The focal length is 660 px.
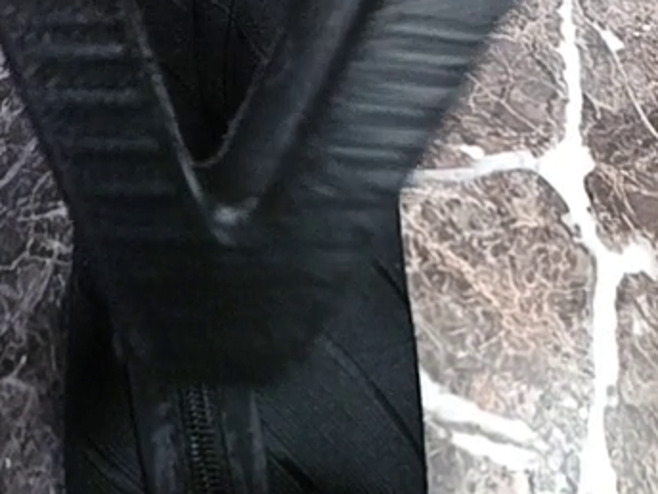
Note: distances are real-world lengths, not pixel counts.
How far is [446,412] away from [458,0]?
85 millimetres

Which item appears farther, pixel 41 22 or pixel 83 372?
pixel 83 372

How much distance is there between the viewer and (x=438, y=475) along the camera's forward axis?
4.38 inches

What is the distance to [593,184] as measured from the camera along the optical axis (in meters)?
0.148

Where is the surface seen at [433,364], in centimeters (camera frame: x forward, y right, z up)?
(12.2, 2.0, -2.2)

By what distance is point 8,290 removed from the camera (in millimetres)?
121

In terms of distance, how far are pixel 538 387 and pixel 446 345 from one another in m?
0.020

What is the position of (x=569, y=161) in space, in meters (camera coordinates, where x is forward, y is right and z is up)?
(0.151, 0.058, 0.021)

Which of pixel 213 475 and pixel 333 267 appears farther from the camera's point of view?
pixel 213 475

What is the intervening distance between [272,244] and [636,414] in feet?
0.328

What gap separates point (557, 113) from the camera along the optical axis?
0.158m

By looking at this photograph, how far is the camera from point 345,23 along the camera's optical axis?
0.163ft

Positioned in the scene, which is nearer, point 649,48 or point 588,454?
point 588,454

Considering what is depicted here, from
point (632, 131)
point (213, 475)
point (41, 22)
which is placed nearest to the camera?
point (41, 22)

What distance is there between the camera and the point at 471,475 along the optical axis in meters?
0.112

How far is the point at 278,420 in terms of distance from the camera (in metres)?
0.108

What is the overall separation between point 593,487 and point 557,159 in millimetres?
76

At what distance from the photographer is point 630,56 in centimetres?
17.5

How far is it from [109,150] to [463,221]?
0.333ft

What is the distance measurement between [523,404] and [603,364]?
0.83 inches

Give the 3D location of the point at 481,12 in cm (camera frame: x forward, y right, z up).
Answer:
(5.0, 1.2, 1.9)

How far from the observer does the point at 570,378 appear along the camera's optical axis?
0.404 ft

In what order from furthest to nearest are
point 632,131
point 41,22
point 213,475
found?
point 632,131 → point 213,475 → point 41,22
